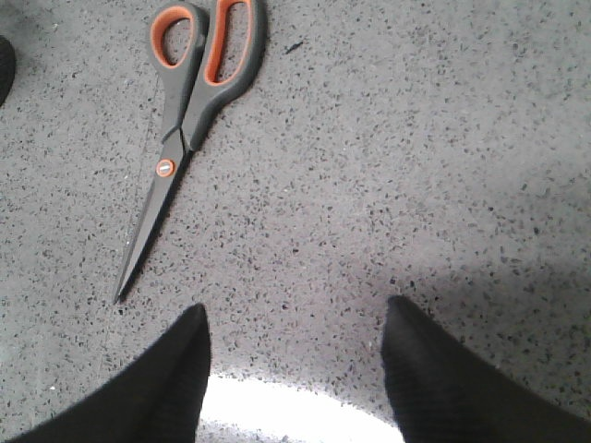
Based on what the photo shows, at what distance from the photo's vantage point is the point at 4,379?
0.878 feet

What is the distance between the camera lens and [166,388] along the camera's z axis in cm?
7.8

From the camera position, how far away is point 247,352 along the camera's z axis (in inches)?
9.05

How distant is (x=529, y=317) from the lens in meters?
0.198

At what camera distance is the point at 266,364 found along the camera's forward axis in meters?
0.226

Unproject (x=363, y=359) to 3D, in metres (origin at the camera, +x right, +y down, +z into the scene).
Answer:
(0.030, 0.069, 0.213)

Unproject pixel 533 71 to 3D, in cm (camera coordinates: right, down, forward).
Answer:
(11.4, -6.9, 22.3)

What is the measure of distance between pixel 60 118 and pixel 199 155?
0.367 ft

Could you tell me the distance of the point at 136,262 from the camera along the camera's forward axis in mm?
254

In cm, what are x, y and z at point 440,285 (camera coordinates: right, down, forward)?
(6.6, 3.4, 21.1)

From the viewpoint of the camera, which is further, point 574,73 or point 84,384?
point 84,384

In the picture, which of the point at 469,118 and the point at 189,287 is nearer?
the point at 469,118

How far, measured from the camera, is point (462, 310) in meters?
0.206

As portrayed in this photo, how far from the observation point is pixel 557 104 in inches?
8.50

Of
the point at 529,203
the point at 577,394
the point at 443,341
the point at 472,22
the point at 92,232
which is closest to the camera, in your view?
the point at 443,341

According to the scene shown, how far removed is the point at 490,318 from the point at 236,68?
0.189 m

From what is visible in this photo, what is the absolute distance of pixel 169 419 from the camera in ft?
0.260

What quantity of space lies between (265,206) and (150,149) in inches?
3.44

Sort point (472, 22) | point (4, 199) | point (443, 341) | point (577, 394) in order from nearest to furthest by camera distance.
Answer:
1. point (443, 341)
2. point (577, 394)
3. point (472, 22)
4. point (4, 199)

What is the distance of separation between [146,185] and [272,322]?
0.116 metres

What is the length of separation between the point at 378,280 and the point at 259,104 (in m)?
0.123

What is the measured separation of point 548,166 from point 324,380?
144 millimetres

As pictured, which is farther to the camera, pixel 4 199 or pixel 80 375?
pixel 4 199
